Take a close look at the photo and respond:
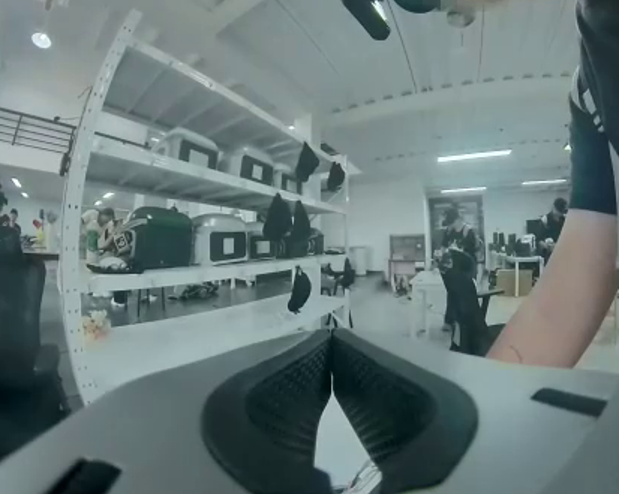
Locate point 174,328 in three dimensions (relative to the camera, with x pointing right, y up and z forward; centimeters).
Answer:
(-75.7, -47.3, 116.8)

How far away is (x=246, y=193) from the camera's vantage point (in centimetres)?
123.0

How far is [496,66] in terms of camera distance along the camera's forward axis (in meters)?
1.626

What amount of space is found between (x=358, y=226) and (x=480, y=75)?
452.6 centimetres

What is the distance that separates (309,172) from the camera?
1.565 m

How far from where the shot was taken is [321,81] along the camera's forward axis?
7.657 ft

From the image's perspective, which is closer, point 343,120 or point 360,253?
point 343,120

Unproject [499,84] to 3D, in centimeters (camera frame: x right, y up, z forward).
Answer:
(244.2, 203.0, 188.1)

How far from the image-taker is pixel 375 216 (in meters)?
5.813

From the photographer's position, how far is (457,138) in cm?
344.8

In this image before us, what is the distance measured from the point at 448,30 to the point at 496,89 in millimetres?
1235

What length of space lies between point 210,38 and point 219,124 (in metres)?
1.009

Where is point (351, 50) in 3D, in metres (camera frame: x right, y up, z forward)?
(0.409, 2.002, 1.775)

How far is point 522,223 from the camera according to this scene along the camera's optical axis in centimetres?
402.2

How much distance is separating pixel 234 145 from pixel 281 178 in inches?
20.07

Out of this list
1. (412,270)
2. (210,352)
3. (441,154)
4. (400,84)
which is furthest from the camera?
(412,270)

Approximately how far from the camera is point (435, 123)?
3.080 m

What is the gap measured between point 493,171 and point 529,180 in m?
0.919

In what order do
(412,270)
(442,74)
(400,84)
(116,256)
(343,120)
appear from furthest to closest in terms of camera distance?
1. (412,270)
2. (343,120)
3. (400,84)
4. (442,74)
5. (116,256)

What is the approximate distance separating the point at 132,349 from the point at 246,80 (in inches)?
98.17

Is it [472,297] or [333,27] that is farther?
[333,27]

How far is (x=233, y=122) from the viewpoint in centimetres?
122.2

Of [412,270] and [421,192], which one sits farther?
[412,270]
